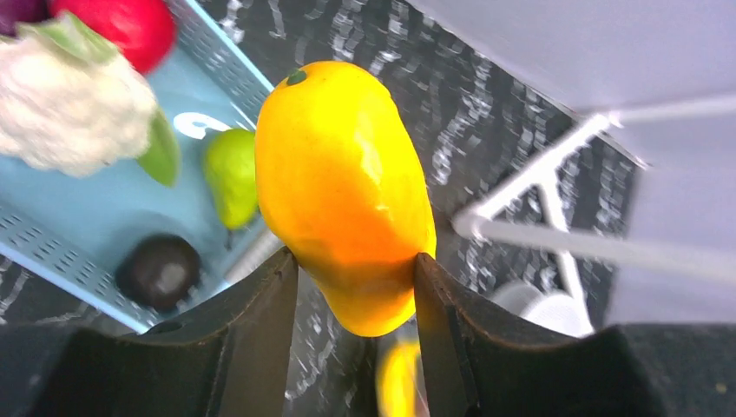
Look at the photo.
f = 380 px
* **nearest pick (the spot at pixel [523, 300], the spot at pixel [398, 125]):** The spot at pixel [398, 125]
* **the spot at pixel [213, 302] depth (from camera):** 8.9 cm
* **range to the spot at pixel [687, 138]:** 66.8 cm
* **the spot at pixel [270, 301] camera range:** 9.7 cm
